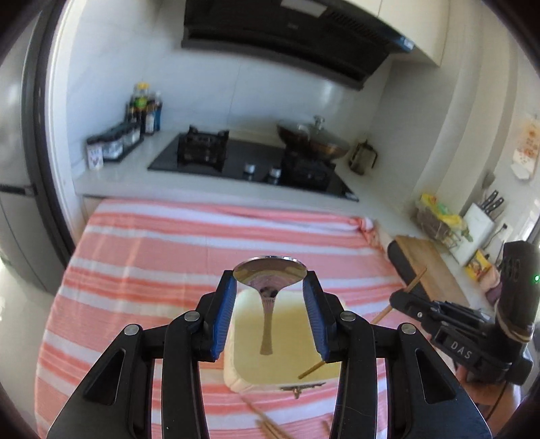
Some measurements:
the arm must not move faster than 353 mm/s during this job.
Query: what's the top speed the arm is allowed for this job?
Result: the arm can go up to 353 mm/s.
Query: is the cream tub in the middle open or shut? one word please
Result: open
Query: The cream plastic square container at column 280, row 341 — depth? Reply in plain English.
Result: Depth: 275 millimetres.
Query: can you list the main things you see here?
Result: i can see a cream container, a shiny metal spoon, a striped cloth, a gas stove, a pan, a kettle and some jars.
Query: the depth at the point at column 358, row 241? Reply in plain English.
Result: It's 623 millimetres away.
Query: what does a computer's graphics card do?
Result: it handles the work of drawing images and video for the screen.
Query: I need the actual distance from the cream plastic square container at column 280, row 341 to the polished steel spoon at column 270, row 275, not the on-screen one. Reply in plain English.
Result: Roughly 215 millimetres.
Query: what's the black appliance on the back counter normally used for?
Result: it's a stove, used for cooking food.
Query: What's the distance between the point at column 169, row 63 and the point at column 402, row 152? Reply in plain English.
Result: They're about 1192 millimetres apart.
